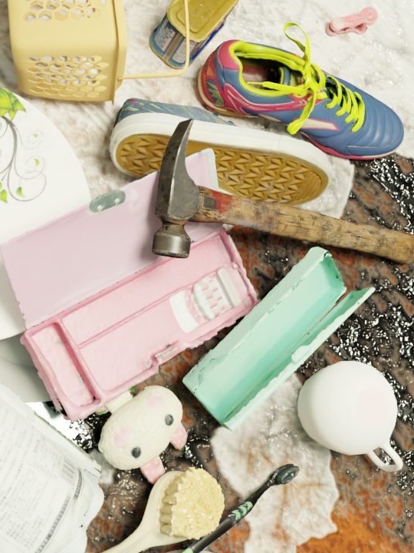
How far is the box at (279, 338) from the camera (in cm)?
65.6
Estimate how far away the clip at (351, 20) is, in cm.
80.2
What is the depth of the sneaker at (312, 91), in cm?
73.4
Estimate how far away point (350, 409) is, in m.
0.652
